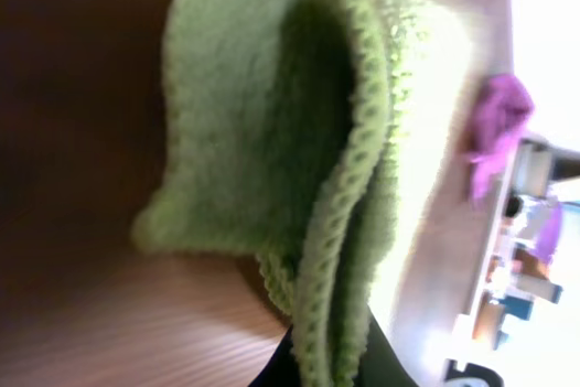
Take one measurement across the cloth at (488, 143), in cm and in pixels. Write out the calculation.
Physical size ~ 15.0 cm
Edges: (471, 182), (516, 79)
Size in the image = sqrt((516 - 471)**2 + (182 - 79)**2) = 112 px
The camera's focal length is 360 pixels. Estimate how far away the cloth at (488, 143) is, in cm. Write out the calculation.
Distance from the camera = focal length * physical size / size in the image = 360 * 15.0 / 112 = 48.2 cm
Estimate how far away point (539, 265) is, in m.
1.771
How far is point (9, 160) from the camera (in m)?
0.069
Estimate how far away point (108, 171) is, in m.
0.085
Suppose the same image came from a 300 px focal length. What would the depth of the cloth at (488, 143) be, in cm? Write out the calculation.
Distance from the camera = focal length * physical size / size in the image = 300 * 15.0 / 112 = 40.2 cm
